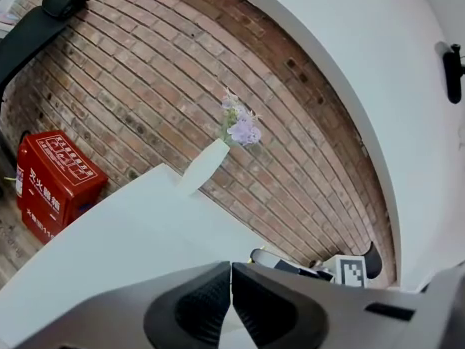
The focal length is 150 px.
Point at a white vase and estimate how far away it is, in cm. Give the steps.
Pixel: (203, 167)
Endpoints: (182, 192), (223, 142)
Size in the image = √((223 - 182)² + (192 - 142)²) = 65 px
Actual size ≈ 21.2 cm
Distance = focal length · actual size / size in the image = 150 · 21.2 / 65 = 48.9 cm
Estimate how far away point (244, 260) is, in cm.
45.2
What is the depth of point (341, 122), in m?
0.584
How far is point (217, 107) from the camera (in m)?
0.528
